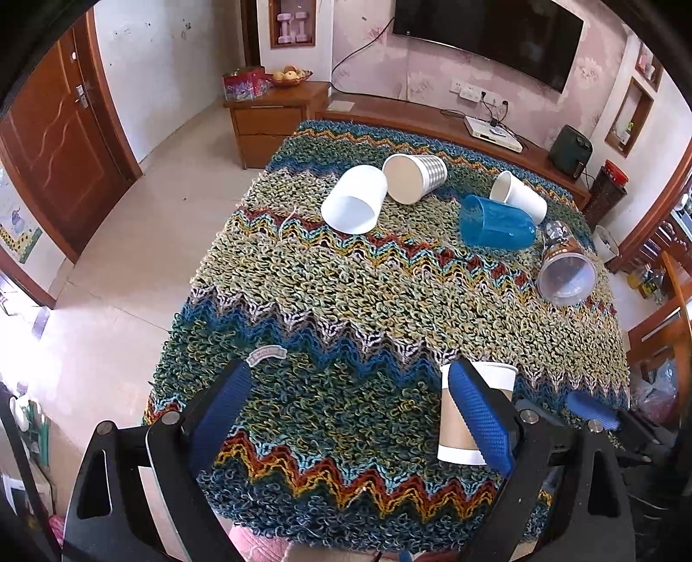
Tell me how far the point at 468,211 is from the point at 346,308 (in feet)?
0.674

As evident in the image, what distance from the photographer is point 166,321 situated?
3.028 feet

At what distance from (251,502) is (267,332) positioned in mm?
171

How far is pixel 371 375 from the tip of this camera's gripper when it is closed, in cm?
12.1

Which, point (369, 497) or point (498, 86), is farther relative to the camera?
point (498, 86)

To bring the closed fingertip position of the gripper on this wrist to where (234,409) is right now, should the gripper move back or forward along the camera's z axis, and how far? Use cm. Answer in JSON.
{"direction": "back", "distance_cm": 3.9}

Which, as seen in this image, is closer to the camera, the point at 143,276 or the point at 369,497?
the point at 369,497

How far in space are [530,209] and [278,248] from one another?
1.213 ft

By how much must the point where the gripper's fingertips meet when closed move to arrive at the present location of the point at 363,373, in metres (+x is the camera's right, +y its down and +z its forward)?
(0.016, 0.044, 0.110)

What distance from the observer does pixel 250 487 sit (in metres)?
0.177

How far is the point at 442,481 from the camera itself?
0.611 ft

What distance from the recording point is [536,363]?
0.245 meters

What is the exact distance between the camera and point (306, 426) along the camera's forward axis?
212 millimetres

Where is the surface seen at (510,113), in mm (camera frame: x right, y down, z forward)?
(1024, -1095, 1154)

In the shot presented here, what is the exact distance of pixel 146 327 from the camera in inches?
35.42

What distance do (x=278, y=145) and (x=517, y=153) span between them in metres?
1.324

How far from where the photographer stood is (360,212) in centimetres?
29.4

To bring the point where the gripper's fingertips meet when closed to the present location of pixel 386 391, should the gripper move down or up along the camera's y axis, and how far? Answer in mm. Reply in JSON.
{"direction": "down", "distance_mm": 60}

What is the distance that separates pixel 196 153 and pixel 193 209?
687 mm

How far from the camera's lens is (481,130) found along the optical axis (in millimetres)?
1117

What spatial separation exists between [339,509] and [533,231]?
1.286 feet

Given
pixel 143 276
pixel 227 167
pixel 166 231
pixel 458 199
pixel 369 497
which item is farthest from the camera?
pixel 227 167

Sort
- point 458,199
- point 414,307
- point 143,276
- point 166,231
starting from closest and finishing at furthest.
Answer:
point 414,307, point 458,199, point 143,276, point 166,231

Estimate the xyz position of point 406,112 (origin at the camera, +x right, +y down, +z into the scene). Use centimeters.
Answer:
(32.9, -98.0, 121.6)

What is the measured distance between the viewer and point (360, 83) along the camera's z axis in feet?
4.177

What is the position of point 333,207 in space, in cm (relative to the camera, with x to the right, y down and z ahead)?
(-1.5, -9.3, 29.7)

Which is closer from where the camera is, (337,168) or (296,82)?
(337,168)
